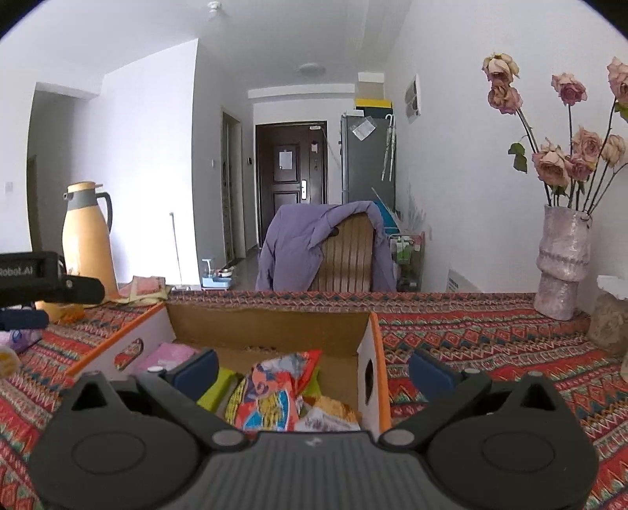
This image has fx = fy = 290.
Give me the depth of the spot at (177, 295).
About 0.65 metres from the camera.
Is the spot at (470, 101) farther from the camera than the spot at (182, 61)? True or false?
false
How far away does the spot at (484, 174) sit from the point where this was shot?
The depth is 1.00 metres.
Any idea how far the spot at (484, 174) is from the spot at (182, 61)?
Estimated: 2.93 metres.
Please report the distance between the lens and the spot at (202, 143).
It's about 2.61 metres away.
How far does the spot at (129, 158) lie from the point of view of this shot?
It's roughly 2.39 metres from the lens.
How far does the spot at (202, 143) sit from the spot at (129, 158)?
Approximately 0.82 metres.
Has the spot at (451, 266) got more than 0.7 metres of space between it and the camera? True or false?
true
